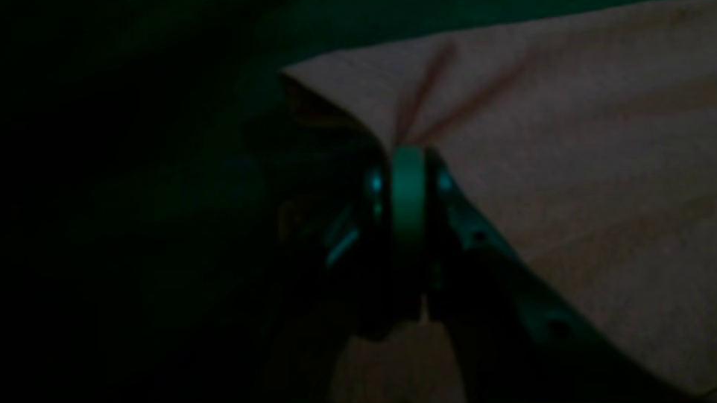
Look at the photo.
<question>How far from the camera would you say the surface at (x=676, y=98) is (cm)? Number only.</question>
<answer>20.1</answer>
<question>Which is the more faraway one, the surface at (x=642, y=267) or the surface at (x=373, y=11)?</question>
<answer>surface at (x=642, y=267)</answer>
<question>Can you tell if the surface at (x=524, y=10) is more than 10 cm away from the camera?</question>
<answer>yes</answer>
<question>camera to the surface at (x=529, y=29) distance pls
Answer in cm. Number only.</question>
<answer>17.5</answer>
